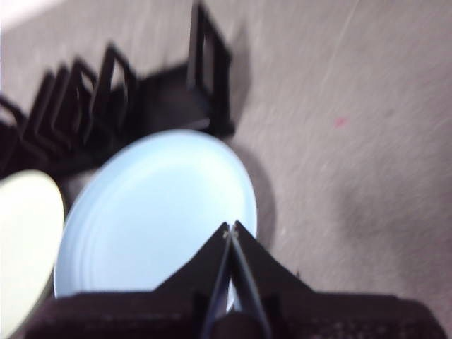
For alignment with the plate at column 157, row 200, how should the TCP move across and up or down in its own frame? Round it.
To line the gripper up with the plate at column 157, row 200 in its own frame, it should move 8 cm left and 8 cm down.
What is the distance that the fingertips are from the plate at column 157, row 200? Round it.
From the fingertips, the distance to the plate at column 157, row 200 comes to 21 cm.
